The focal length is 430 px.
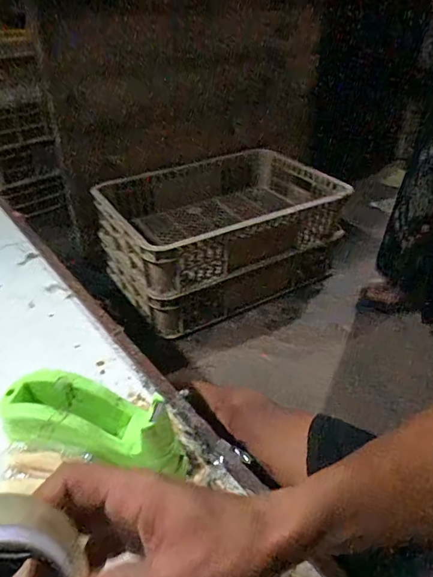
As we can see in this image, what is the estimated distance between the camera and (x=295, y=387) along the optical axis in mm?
1097

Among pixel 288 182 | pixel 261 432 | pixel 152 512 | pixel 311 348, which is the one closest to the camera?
pixel 152 512

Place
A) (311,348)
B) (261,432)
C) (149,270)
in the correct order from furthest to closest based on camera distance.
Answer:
(311,348) → (149,270) → (261,432)

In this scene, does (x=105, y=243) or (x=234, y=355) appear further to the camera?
(x=105, y=243)

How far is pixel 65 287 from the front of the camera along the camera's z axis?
0.80m

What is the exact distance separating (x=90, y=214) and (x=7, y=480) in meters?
0.92

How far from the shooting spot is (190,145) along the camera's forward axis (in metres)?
1.19

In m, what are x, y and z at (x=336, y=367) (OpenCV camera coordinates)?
(0.314, 0.207, 1.136)

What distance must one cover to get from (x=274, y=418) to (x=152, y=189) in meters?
0.88

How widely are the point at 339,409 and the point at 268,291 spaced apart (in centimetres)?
35.8

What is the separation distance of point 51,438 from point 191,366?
0.66m

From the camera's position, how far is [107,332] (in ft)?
2.28

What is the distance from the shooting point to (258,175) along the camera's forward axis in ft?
4.76

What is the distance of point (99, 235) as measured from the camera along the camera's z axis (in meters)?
1.26

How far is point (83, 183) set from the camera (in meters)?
1.18

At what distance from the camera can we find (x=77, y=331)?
0.71 m

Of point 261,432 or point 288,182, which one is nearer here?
point 261,432

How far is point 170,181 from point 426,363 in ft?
2.86

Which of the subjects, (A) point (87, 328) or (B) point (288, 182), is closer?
(A) point (87, 328)

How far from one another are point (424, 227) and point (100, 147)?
84.9 cm

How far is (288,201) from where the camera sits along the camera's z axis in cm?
148.0

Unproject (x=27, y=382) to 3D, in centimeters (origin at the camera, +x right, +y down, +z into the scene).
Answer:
(-21.6, 10.8, 49.4)

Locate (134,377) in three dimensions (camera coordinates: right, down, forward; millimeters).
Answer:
(-119, 129, 626)
